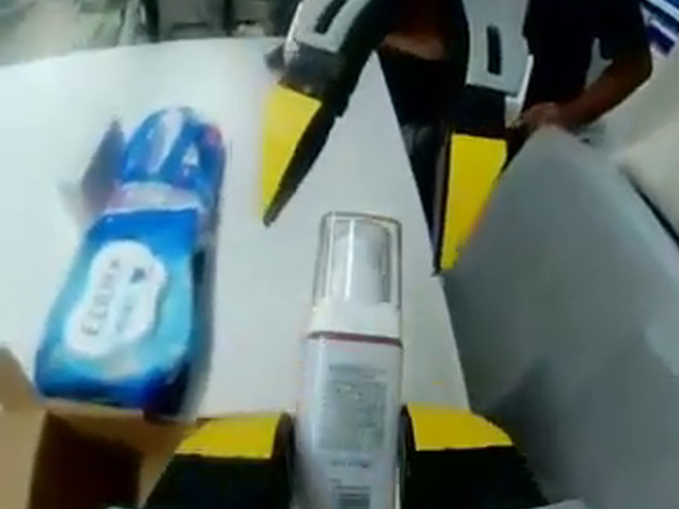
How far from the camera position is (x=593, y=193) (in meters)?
0.265

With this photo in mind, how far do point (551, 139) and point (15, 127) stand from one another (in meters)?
0.684

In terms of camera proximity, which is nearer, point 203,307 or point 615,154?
point 615,154

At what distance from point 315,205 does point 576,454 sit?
0.322 metres

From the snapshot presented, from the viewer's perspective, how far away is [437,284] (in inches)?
14.71

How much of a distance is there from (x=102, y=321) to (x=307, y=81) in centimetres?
23.7

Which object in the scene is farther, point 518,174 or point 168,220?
point 168,220

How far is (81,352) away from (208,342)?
0.099 m

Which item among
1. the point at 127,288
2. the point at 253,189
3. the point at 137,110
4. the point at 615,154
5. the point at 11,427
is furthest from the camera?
the point at 137,110

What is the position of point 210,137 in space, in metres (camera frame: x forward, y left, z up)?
(0.439, 0.138, 0.122)

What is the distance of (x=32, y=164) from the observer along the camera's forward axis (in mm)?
447

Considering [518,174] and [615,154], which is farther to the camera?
[518,174]

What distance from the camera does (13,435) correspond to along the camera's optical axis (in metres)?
0.188

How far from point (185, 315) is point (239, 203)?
0.507 feet

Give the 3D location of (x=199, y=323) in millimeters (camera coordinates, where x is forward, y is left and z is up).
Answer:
(334, 111, -56)

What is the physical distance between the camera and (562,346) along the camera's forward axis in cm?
28.9

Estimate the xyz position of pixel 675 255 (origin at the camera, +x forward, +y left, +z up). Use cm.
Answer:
(21.2, -20.7, -0.6)

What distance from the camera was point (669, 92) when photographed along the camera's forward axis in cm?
22.6

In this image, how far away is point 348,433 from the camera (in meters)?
0.107

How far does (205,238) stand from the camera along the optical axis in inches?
15.35

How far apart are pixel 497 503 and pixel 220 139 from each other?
0.461 meters

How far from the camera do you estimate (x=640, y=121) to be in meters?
0.257

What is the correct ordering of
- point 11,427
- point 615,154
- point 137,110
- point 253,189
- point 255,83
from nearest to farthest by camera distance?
point 11,427
point 615,154
point 253,189
point 137,110
point 255,83
